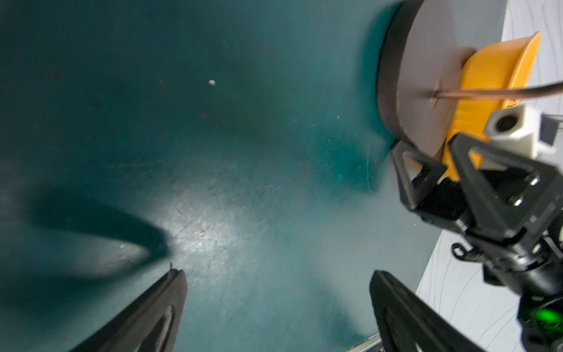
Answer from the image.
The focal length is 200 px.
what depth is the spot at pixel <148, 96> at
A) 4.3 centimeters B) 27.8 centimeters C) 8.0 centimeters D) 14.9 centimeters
C)
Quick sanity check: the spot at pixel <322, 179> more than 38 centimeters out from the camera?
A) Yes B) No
B)
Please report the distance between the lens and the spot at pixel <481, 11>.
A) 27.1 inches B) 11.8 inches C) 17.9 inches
B)
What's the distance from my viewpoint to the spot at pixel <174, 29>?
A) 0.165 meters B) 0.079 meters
B)
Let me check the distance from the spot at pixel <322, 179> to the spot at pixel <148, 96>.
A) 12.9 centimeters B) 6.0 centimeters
A)
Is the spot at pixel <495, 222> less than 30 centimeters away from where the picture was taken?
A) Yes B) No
A)
